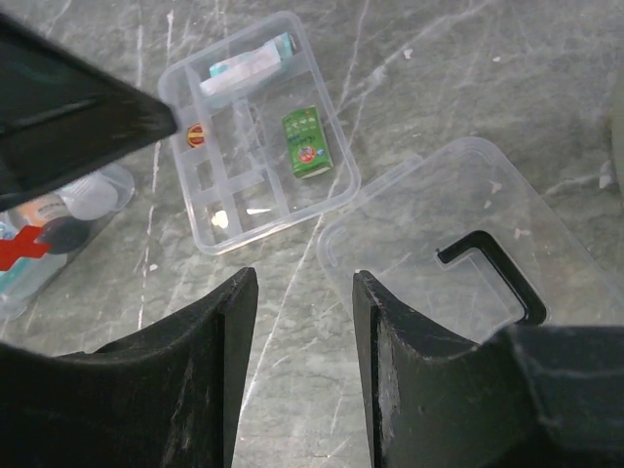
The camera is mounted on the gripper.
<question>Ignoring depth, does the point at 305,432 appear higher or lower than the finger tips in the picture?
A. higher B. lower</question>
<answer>B.</answer>
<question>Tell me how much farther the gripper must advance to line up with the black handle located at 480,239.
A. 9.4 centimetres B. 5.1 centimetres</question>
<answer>A.</answer>
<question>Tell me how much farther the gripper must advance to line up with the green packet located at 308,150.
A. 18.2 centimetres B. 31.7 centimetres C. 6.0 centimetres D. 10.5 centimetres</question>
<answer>A.</answer>
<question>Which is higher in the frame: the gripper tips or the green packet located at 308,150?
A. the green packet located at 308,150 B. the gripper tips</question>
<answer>A.</answer>
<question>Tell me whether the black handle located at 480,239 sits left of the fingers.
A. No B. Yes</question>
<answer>A.</answer>
